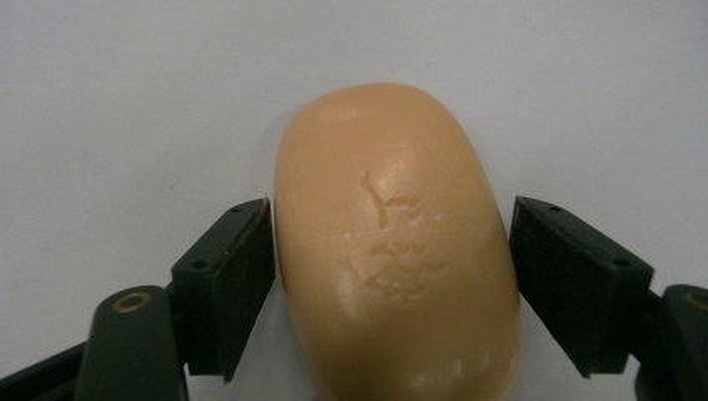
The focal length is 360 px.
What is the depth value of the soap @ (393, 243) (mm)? It's about 85 millimetres away.
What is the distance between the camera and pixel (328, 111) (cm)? I'd say 9.9 centimetres.
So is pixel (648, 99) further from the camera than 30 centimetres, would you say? No
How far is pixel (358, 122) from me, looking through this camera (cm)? I'd estimate 9.6 centimetres.
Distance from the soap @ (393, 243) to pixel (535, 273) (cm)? I'd say 3.3 centimetres.
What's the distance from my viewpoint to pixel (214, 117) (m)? The camera is 0.122 metres from pixel (214, 117).
